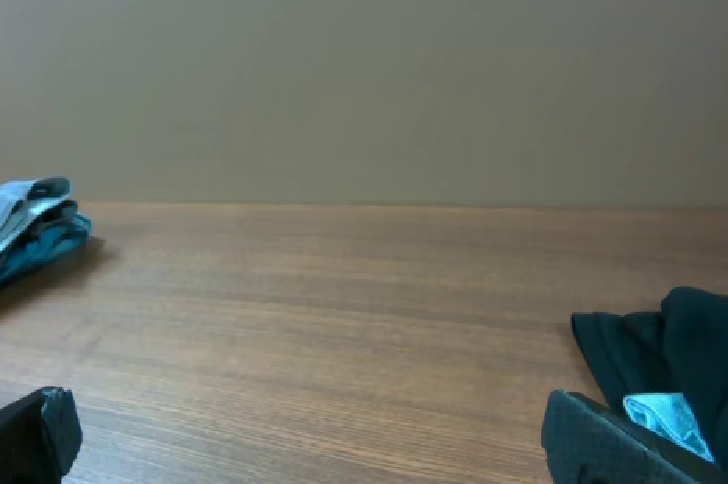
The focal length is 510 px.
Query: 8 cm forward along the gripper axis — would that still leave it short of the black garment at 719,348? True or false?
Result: True.
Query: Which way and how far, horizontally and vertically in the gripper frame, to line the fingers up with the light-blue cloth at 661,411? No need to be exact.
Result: It's 19 cm right and 14 cm down in the gripper's frame.
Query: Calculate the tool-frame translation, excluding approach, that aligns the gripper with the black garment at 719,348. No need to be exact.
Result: To center the black garment at 719,348 on the tool axis, the gripper moves 26 cm right and 13 cm down.
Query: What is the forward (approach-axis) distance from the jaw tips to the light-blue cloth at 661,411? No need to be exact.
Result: The light-blue cloth at 661,411: 14 cm.
